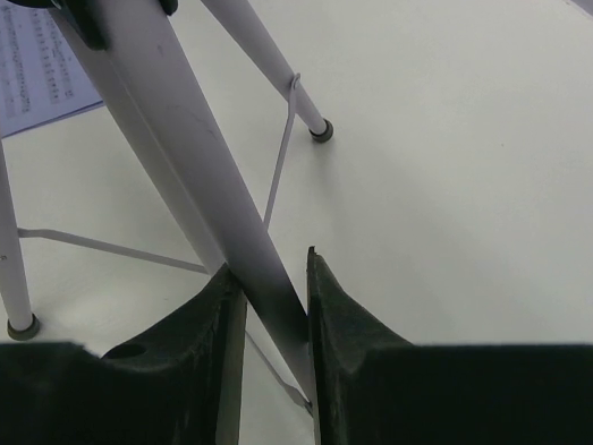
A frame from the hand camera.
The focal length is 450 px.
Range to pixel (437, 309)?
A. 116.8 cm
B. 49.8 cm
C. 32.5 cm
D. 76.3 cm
C
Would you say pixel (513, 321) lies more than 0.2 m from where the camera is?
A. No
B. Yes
B
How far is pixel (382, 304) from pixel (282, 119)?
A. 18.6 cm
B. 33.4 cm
A
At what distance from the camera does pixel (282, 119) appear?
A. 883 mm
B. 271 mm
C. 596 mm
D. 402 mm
D
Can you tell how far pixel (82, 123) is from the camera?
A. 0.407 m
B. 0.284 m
A
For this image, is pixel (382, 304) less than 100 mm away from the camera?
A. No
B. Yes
A
